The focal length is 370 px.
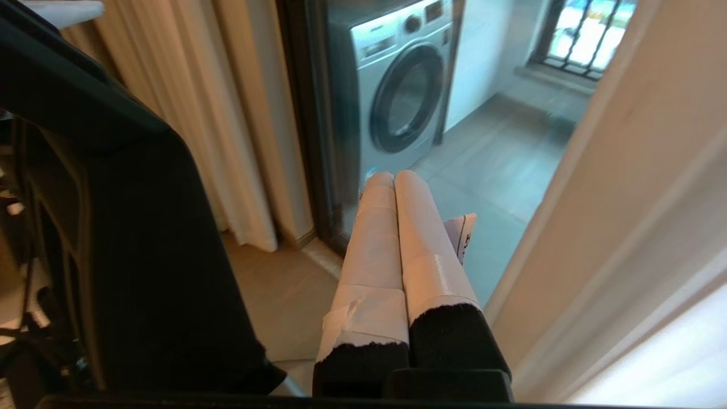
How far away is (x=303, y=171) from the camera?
1.284m

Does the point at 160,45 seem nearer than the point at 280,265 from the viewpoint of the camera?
Yes

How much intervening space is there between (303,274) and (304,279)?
1.02 inches

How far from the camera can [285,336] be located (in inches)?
45.64

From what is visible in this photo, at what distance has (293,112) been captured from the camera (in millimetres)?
1141

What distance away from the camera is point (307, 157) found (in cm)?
124.0

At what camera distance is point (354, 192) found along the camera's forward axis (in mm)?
1344

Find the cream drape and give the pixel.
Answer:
(625, 199)

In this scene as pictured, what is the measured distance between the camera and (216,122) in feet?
3.544

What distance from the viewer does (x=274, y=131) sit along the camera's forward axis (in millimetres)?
1120

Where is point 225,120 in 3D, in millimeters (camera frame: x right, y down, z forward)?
(-401, -247, 1064)

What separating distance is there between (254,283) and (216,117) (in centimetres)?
59.4

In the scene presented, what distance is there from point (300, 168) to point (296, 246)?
343mm

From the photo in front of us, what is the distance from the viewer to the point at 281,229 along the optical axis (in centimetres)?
145.7

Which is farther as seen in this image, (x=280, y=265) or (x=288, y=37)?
(x=280, y=265)

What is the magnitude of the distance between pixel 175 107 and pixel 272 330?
0.759 m

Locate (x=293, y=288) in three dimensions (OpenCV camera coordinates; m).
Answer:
(-0.248, 0.296, 1.296)

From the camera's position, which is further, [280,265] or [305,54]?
[280,265]
